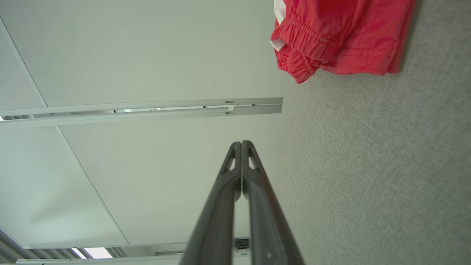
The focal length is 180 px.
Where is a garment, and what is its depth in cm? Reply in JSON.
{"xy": [339, 36], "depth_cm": 13.6}
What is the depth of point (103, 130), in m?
0.804
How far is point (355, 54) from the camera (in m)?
0.139
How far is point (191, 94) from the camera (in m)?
0.752
